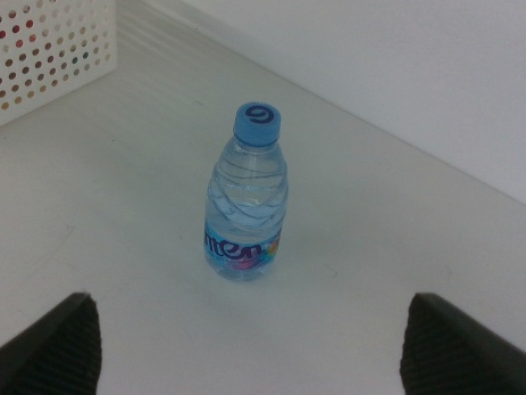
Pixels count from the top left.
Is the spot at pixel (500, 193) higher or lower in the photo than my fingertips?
The spot at pixel (500, 193) is higher in the photo.

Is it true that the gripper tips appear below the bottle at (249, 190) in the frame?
Yes.

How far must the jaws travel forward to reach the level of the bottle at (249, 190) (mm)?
238 mm from the fingertips.

